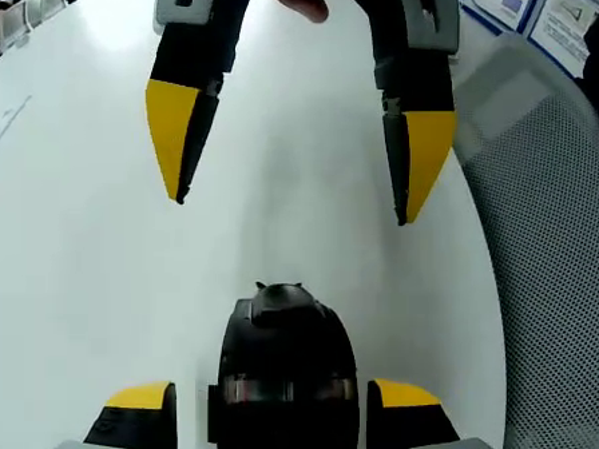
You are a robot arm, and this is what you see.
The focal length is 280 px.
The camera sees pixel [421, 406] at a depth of 7.2 centimeters.
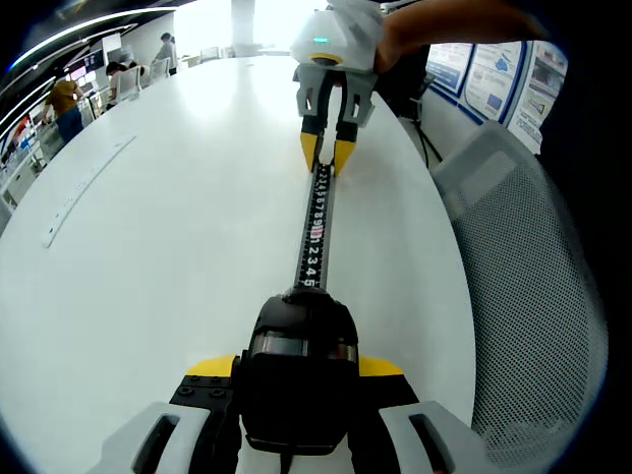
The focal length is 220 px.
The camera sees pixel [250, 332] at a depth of 14.3 centimeters.
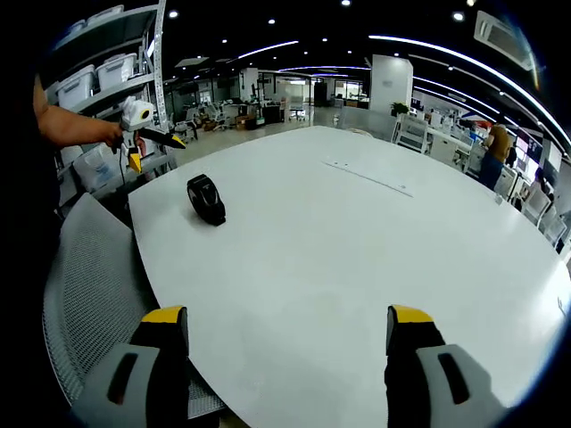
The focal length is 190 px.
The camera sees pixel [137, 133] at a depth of 31.0 centimeters.
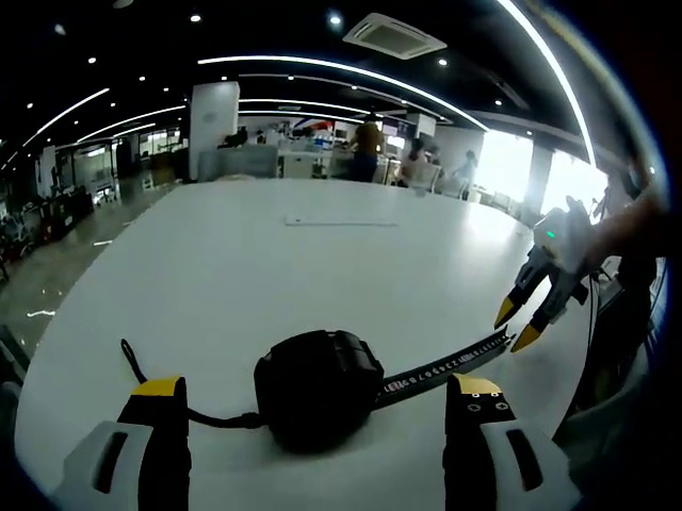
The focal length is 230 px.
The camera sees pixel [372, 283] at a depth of 33.3 centimeters.
